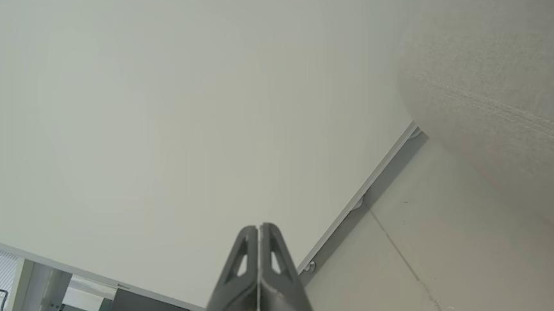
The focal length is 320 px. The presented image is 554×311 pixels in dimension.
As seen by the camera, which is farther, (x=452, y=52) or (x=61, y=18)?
(x=61, y=18)

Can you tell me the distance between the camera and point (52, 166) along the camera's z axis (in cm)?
60.0

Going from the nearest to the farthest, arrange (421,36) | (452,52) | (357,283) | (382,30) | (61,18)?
1. (452,52)
2. (421,36)
3. (61,18)
4. (382,30)
5. (357,283)

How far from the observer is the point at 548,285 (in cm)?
44.1

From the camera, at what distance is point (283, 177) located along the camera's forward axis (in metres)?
0.71

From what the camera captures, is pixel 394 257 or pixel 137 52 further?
pixel 394 257

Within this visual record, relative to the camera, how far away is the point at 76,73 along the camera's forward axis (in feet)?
1.80

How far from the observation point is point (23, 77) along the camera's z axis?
52.8 cm

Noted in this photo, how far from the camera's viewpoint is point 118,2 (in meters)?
0.53

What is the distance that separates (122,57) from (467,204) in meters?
0.70

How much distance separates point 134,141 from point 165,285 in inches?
15.53

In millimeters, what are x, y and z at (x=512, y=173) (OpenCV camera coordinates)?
(195, 15, 271)

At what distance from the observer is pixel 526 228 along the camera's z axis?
50.8 cm

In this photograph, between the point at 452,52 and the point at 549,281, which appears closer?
the point at 452,52

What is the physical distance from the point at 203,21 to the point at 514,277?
2.158ft

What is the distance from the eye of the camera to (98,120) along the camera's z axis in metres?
0.59

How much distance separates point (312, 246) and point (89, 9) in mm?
693

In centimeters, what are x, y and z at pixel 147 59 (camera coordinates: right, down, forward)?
(-23.6, -17.5, 56.8)

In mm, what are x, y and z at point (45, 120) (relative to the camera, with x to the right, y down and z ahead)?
(-438, -67, 564)

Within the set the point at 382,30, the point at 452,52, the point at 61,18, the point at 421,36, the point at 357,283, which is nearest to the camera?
the point at 452,52

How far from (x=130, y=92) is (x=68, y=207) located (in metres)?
0.30

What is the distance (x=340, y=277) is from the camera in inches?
32.98

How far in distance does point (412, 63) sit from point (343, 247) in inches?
24.01
